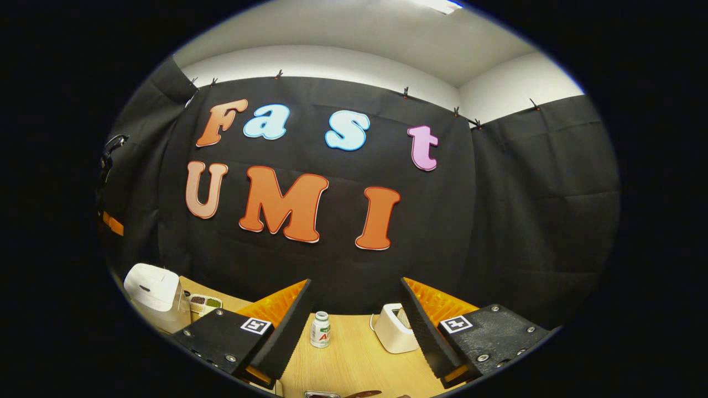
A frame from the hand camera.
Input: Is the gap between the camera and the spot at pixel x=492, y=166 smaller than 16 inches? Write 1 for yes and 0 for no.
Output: 0
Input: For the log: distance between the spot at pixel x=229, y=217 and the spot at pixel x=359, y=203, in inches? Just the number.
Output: 23.3
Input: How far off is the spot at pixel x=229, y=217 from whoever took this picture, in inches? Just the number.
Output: 25.4
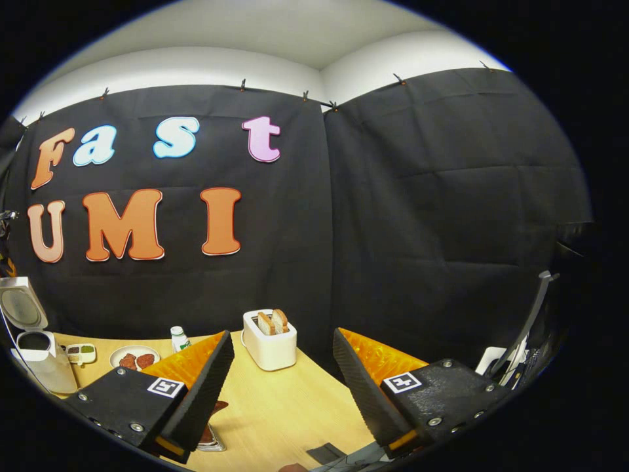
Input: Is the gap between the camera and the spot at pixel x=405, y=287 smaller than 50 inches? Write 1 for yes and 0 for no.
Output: 1
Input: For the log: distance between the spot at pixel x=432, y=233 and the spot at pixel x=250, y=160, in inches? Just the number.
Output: 30.8
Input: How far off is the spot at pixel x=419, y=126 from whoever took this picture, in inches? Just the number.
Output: 25.6
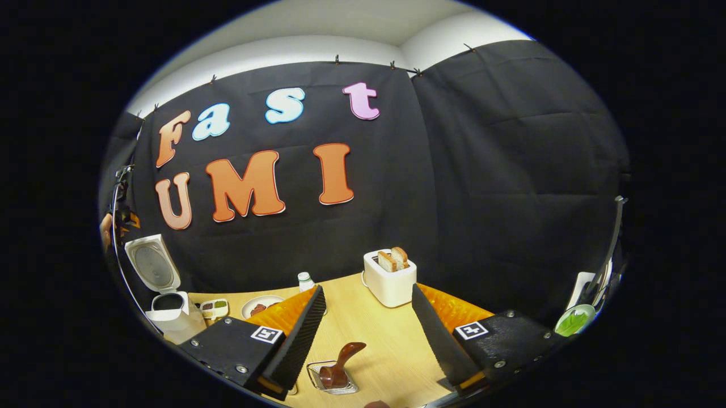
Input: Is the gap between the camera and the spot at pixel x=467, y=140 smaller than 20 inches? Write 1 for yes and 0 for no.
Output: 0
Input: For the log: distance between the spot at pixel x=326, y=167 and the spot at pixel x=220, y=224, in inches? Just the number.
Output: 23.0
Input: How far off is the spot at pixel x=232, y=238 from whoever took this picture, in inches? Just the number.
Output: 26.0
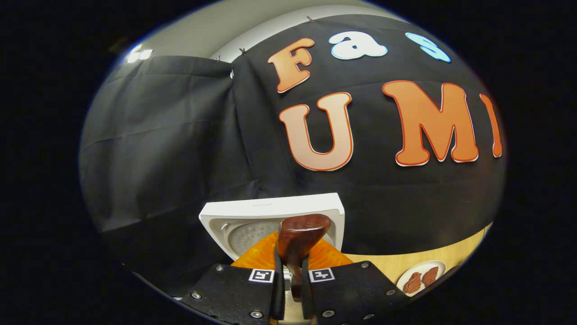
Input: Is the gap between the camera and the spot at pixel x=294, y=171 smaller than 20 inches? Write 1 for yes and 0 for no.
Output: 0
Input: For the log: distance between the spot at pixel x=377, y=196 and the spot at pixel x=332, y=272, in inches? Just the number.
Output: 20.4
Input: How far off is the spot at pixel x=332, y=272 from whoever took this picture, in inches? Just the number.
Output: 2.4
